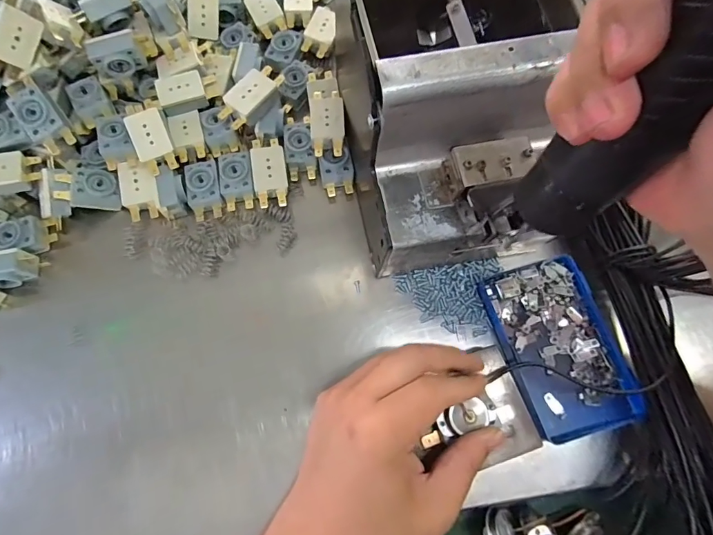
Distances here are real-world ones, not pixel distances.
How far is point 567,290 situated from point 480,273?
61 mm

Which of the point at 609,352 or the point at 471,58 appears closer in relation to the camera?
the point at 471,58

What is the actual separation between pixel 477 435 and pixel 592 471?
10.1cm

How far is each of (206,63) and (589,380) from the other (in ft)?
1.276

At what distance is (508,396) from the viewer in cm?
27.3

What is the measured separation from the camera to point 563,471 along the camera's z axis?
0.289 metres

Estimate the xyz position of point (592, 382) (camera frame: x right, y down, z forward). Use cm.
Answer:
(15.9, 7.7, 29.9)

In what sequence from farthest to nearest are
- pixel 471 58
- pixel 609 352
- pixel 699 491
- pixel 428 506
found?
pixel 609 352 → pixel 699 491 → pixel 428 506 → pixel 471 58

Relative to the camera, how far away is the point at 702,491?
0.259 meters

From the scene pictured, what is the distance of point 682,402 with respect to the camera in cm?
27.0

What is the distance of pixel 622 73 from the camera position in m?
0.117

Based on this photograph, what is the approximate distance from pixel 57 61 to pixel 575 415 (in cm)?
46.3

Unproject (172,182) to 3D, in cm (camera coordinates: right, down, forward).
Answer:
(-14.6, -6.8, 30.6)

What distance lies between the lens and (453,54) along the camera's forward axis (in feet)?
0.654

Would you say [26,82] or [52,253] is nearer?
[26,82]

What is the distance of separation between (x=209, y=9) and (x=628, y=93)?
0.352m

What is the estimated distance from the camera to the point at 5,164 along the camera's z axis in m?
0.282

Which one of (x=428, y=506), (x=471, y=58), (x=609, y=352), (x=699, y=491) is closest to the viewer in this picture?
(x=471, y=58)

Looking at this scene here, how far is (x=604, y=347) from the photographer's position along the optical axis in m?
0.301

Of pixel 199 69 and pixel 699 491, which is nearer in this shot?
pixel 699 491

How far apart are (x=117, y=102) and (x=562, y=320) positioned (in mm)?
395

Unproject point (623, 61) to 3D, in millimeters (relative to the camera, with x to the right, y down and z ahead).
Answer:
(73, -57, 115)

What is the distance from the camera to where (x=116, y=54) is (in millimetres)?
294
